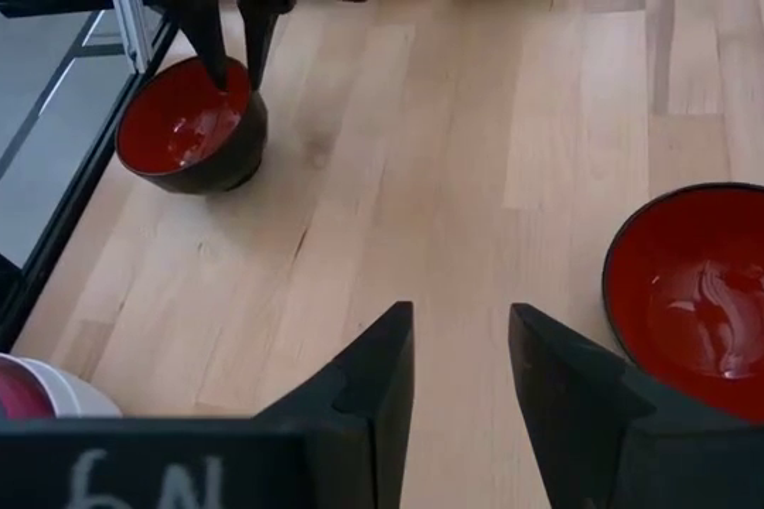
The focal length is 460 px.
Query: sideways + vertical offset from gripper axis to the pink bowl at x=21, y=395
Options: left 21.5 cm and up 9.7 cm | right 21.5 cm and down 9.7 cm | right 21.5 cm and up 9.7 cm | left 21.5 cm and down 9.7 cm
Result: left 21.5 cm and down 9.7 cm
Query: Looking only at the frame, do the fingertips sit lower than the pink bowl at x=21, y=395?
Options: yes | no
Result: no
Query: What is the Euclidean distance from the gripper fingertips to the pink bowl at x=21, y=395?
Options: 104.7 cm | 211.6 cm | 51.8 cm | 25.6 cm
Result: 25.6 cm
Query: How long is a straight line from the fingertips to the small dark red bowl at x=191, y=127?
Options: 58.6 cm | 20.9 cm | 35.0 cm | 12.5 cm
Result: 35.0 cm
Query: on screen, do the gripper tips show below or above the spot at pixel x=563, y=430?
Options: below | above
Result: above
